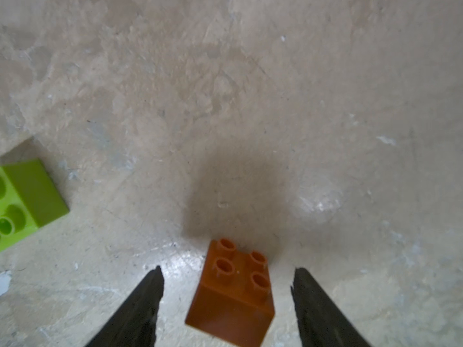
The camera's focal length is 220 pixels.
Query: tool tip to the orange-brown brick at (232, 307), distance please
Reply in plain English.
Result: The distance from the fingertips to the orange-brown brick at (232, 307) is 1.3 centimeters.
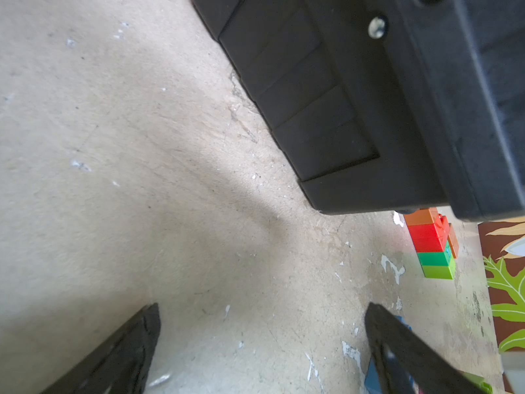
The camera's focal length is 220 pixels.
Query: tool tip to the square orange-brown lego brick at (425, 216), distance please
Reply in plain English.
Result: The distance from the fingertips to the square orange-brown lego brick at (425, 216) is 28.2 centimeters.
